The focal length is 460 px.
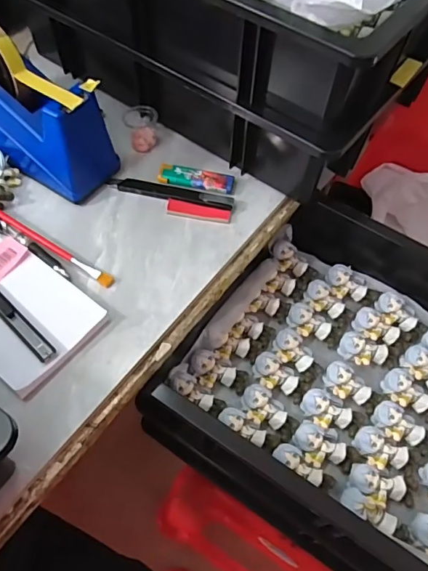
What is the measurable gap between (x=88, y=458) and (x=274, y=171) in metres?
0.683

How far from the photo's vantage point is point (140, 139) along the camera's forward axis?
50.0cm

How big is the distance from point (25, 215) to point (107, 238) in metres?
0.089

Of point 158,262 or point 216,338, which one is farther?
point 216,338

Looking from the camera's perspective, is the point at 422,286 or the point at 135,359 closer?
the point at 135,359

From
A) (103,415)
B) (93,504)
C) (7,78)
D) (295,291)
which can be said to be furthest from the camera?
(93,504)

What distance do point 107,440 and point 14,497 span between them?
2.066 ft

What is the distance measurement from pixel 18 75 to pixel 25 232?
138 mm

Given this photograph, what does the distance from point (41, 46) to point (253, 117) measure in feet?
1.127

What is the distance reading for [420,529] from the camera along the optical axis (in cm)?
42.0

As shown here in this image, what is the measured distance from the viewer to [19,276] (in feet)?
1.683

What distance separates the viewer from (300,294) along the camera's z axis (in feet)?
1.853

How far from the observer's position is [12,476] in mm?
320

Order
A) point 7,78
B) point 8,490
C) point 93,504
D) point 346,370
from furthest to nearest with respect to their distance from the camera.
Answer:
point 93,504 → point 346,370 → point 7,78 → point 8,490

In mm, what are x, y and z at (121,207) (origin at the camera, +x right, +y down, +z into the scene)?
(-93, -78, 464)

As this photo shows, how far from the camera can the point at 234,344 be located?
1.659ft

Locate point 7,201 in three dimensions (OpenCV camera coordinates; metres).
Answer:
(-0.205, -0.083, 0.455)

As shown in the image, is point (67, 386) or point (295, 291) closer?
point (67, 386)

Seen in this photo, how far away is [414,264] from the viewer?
1.883 feet

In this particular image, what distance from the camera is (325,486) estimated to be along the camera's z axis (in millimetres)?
435

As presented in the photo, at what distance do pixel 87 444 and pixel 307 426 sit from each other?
220 mm

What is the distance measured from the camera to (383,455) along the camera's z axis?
45.6 cm

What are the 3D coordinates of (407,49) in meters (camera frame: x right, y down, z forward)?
(0.186, -0.227, 0.464)
